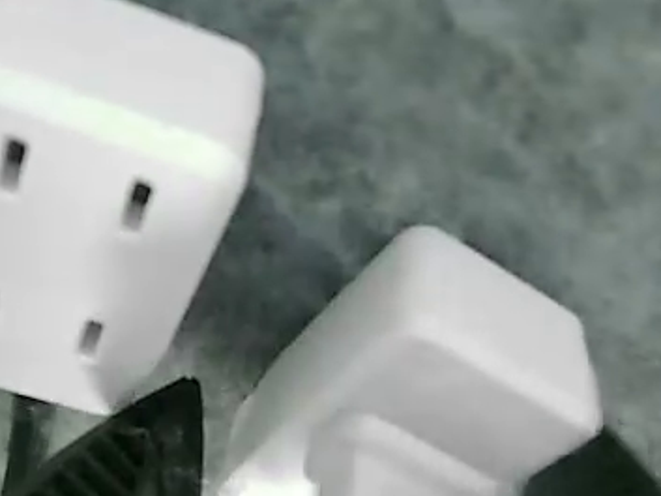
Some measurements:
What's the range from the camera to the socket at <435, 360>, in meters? approximately 0.091 meters
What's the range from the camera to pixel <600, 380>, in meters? approximately 0.124 meters
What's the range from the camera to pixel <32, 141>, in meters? approximately 0.078 meters
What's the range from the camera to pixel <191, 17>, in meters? approximately 0.094 meters
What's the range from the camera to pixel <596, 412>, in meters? approximately 0.098 meters
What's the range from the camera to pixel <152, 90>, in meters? approximately 0.079 meters
